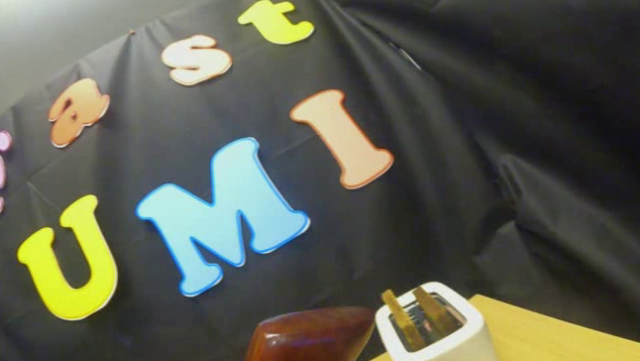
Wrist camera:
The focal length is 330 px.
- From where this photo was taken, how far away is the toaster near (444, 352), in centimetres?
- 27.2cm
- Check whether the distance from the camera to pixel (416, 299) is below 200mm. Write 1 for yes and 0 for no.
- 0
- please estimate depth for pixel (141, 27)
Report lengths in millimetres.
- 877mm
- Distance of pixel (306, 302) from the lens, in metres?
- 0.649m
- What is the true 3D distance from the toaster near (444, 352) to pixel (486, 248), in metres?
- 0.561m
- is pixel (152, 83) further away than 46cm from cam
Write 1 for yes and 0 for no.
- 1
